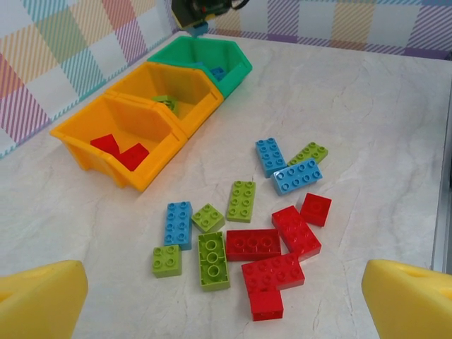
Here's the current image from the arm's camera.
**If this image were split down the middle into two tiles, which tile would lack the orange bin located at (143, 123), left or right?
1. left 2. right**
2

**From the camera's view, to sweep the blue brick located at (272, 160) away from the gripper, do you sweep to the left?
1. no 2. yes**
1

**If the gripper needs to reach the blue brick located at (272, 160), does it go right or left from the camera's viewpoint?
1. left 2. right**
2

